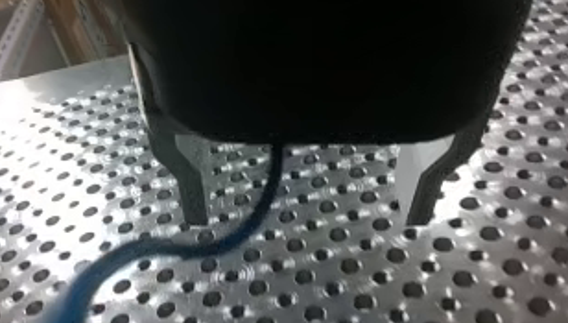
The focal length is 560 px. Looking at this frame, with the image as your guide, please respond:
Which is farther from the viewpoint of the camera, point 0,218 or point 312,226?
point 0,218

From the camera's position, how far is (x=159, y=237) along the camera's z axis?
26.8cm

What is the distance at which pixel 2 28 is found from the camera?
1416 millimetres

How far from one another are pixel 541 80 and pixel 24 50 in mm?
1159

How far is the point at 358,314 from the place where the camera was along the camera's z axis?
215 mm

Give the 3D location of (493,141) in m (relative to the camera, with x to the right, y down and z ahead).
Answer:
(0.104, -0.010, 0.285)

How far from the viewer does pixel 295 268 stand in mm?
238

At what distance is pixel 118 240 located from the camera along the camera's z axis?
10.69 inches

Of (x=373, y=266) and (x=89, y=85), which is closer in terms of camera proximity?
(x=373, y=266)

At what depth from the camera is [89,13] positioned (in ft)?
5.82

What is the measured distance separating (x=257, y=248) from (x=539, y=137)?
0.15 metres

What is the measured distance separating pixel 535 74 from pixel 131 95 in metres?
0.26

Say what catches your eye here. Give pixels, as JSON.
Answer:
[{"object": "cable", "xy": [142, 255]}]

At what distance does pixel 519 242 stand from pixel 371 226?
0.06 meters

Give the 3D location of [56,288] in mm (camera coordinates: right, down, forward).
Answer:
(-106, 59, 254)

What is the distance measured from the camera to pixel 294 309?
0.22 meters

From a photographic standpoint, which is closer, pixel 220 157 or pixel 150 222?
pixel 150 222

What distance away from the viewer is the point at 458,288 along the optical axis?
21.7 cm
